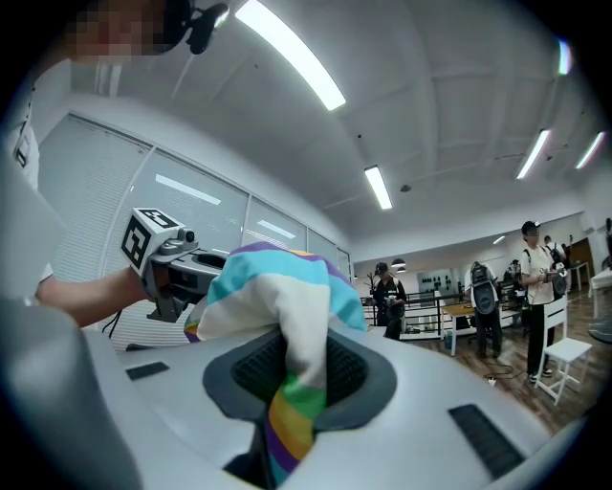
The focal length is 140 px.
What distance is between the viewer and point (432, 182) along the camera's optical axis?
260.8 cm

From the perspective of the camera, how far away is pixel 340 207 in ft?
11.72

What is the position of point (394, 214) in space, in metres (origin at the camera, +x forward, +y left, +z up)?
(3.412, -2.332, 0.930)

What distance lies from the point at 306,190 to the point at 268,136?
1.12 m

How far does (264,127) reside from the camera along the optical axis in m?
1.69

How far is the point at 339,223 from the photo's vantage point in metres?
3.56

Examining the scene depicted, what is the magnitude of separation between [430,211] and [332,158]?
2.76 meters

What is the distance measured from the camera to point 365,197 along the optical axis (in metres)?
3.22

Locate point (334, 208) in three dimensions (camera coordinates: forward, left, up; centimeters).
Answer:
(343.1, -69.1, 102.9)

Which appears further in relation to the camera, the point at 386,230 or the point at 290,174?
the point at 386,230

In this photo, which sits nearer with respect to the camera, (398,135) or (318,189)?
(398,135)

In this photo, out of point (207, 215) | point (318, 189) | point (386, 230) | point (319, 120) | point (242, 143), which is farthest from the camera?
point (386, 230)

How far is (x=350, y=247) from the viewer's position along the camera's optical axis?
390.2cm

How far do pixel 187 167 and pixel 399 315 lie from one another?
2365 mm

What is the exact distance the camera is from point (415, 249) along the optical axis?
3.00m

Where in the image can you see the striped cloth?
(277, 311)

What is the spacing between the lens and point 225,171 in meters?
1.30

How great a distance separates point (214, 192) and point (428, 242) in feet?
13.58
